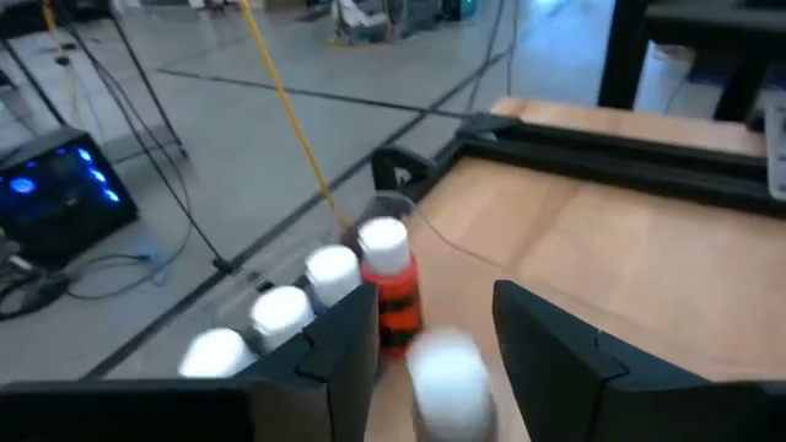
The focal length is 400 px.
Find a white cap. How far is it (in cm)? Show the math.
Pixel: (383, 232)
Endpoints: (384, 217), (384, 274)
Apparent size = 274 − 217 = 57 px
Physical size ≈ 3.0 cm
Distance from the camera = focal length × physical size ÷ apparent size = 400 × 3.0 ÷ 57 = 21.1 cm
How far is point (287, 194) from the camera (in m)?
1.956
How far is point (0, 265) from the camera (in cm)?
167.7
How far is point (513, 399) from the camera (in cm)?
23.0
